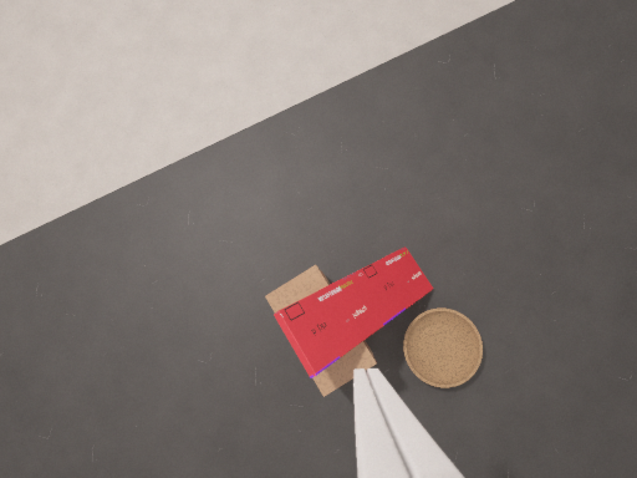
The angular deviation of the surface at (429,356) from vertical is 88 deg.
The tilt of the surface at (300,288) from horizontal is 0 deg.
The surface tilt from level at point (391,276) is 50 deg.
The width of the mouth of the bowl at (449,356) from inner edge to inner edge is 7.5 centimeters.
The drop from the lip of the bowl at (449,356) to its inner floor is 1.7 centimeters.
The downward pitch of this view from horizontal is 80 deg.
